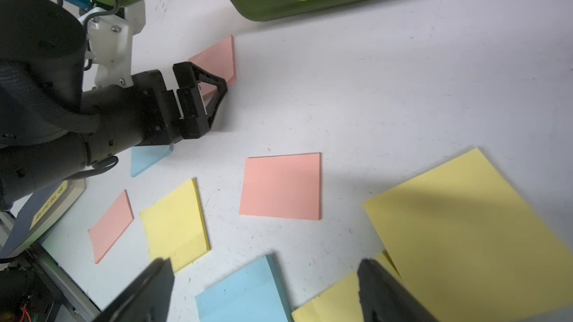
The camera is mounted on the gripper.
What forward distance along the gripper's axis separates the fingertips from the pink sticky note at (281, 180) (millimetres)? 112 millimetres
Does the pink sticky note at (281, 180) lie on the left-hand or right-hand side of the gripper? right
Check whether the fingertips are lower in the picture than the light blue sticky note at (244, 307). no
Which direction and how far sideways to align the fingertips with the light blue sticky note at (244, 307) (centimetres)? left by 1.3 centimetres
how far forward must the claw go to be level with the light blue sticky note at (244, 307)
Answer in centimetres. 4.6 centimetres
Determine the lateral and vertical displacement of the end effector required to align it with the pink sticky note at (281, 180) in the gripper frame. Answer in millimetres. right by 19 millimetres; down by 40 millimetres
